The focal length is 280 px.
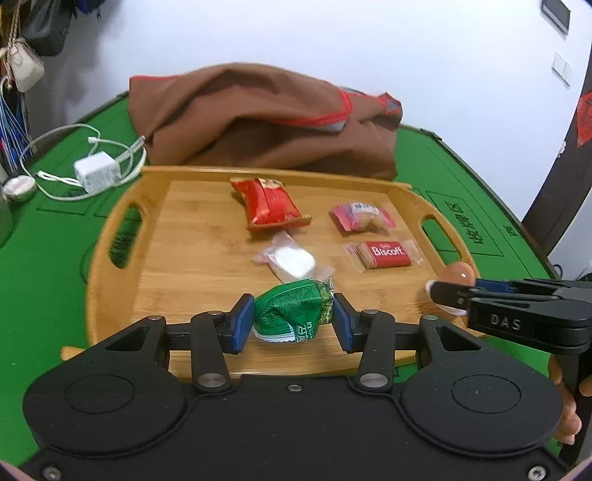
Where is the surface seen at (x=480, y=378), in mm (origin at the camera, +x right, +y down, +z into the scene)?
(47, 37, 51)

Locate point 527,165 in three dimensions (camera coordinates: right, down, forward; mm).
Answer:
(1023, -299, 860)

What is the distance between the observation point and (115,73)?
60.3 cm

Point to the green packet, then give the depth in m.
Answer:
(292, 315), 0.144 m

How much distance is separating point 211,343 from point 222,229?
7.76 inches

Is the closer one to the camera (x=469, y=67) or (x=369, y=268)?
(x=369, y=268)

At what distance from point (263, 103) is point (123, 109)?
18.56 inches

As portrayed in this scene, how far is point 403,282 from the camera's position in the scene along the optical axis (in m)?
0.255

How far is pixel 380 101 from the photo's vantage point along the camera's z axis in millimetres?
469

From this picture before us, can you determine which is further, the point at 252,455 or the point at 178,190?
the point at 178,190

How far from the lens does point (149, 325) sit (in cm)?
8.7

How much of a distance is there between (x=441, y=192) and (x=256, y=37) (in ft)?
1.980

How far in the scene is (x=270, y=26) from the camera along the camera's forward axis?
0.580 m

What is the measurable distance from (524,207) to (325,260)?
4.409 ft

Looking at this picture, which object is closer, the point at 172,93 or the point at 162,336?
the point at 162,336

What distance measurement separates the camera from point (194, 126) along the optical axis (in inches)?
11.49

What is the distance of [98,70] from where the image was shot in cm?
58.1

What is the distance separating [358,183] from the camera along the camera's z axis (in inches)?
14.34

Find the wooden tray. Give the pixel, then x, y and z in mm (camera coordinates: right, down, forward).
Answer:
(192, 237), at (-97, 3, 252)
